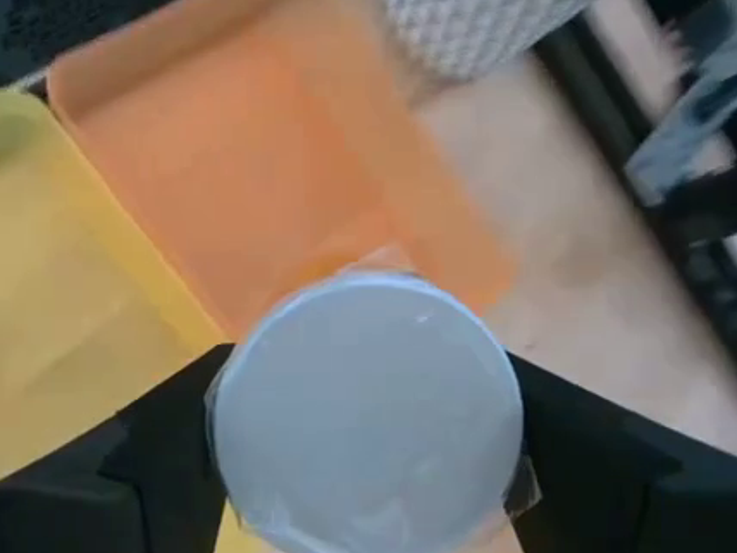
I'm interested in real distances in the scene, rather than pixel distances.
A straight line from the point at <204, 143> to the point at <181, 214> would be 5.0 cm long.
Between the point at <557, 140> and the capped pill bottle @ <365, 410>, the lens is nearest to the capped pill bottle @ <365, 410>.
The direct distance between the capped pill bottle @ <365, 410> and the point at <543, 509> works out to 3.0 cm.
In terms of distance to the camera, between the point at <183, 217> and the point at <701, 424> the larger belongs to the point at <701, 424>.
The difference in camera distance, the point at <204, 143> minus the point at <543, 509>, is 27.0 cm.
The z-distance from the camera to the point at <319, 30> is 36.7 cm.
The distance from the camera to the point at <181, 214> comes out to 34.1 cm.
The point at <319, 30> and the point at <557, 140> sit about 25.8 cm from each other.
